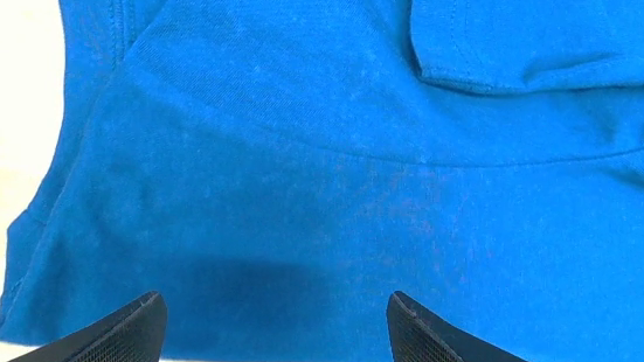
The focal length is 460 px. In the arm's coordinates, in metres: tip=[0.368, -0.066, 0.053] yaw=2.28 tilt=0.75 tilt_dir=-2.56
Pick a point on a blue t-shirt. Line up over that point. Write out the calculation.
Blue t-shirt: pixel (298, 140)
Spot straight below the gripper: (266, 281)
Offset right in the image ~ 0.013 m
Offset up in the image ~ 0.055 m
Image right, in the arm's axes = (cos(yaw), sin(yaw)) = (cos(2.28), sin(2.28)) = (-0.651, 0.759)
Image up, in the arm's axes = (-sin(yaw), cos(yaw)) = (-0.759, -0.651)
Move = offset right * image right + offset up * image up = 0.013 * (-0.651, 0.759) + 0.055 * (-0.759, -0.651) = (-0.050, -0.026) m
Goal = tip + move = (0.368, -0.066) + (-0.050, -0.026) = (0.318, -0.092) m
Length of the move = sqrt((-0.050)**2 + (-0.026)**2) = 0.056 m
Lined up before the move (within 0.02 m)? 0.056 >= 0.02, so no
